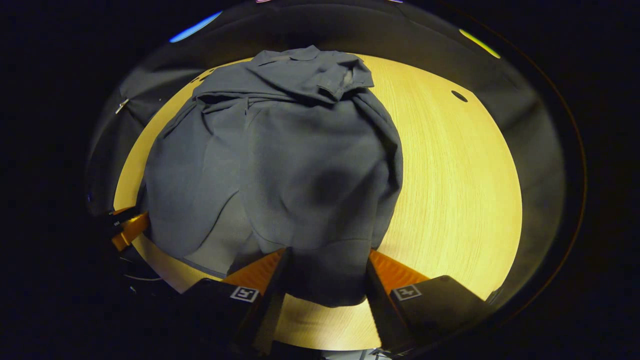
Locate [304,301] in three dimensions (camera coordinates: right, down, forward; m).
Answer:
(-0.017, 0.133, 0.119)

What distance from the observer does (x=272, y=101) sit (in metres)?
0.206

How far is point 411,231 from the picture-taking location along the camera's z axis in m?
0.141

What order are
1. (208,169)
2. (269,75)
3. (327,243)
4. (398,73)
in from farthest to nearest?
(398,73) → (269,75) → (208,169) → (327,243)

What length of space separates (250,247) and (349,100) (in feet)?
0.808

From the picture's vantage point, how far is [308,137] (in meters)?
0.178

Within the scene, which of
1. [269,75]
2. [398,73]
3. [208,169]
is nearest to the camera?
[208,169]

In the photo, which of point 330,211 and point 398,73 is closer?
point 330,211

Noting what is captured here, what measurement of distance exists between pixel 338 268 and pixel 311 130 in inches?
6.60

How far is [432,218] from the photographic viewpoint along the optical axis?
0.476 feet

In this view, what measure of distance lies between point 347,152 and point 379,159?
37mm

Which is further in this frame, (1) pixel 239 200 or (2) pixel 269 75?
(2) pixel 269 75

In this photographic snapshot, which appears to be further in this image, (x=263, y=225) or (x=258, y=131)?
(x=258, y=131)

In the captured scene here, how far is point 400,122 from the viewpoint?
202 millimetres

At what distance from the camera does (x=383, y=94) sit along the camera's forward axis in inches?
9.17

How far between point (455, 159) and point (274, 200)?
0.834ft

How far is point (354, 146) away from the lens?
0.173 m

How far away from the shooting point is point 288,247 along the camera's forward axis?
134 millimetres

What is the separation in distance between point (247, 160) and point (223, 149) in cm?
5.5

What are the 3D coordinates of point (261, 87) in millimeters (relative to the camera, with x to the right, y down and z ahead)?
(-96, -175, 201)

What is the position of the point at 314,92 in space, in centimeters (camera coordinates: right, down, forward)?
(-0.8, -13.0, 17.0)

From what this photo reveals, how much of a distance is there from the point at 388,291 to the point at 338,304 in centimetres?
6.2

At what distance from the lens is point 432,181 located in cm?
16.2
